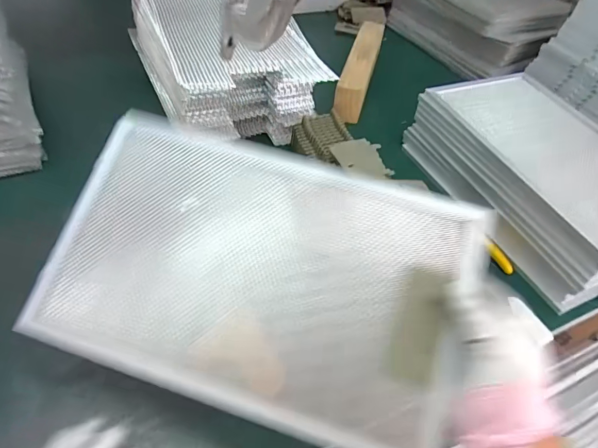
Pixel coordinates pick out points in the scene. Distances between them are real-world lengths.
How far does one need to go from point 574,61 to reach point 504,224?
380mm

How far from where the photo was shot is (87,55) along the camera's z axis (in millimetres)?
859

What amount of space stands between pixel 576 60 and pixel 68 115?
0.897 metres

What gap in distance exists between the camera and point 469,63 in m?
0.834

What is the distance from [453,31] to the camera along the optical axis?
2.763ft

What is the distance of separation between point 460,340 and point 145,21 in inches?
25.67

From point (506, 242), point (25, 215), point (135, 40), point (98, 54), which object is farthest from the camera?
point (98, 54)

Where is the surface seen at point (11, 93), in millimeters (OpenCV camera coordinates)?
(-363, -164, 511)

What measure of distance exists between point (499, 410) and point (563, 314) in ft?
0.985

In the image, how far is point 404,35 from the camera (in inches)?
37.87

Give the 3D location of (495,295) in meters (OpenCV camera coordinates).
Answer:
(0.155, 0.056, 0.319)

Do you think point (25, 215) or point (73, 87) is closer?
point (25, 215)

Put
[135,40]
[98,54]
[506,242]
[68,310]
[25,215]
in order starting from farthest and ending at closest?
[98,54] > [135,40] > [25,215] > [506,242] > [68,310]

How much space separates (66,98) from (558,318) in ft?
2.849

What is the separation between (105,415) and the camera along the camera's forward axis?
383 mm

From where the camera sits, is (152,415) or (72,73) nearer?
(152,415)

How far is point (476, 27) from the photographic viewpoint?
2.557 feet

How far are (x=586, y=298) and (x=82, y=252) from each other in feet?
1.888

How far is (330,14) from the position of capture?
3.351 feet

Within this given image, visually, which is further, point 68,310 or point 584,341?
point 584,341

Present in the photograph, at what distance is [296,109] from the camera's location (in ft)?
2.067

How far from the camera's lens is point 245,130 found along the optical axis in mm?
678

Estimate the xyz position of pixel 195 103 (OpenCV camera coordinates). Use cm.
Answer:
(-14.2, -16.5, 55.4)
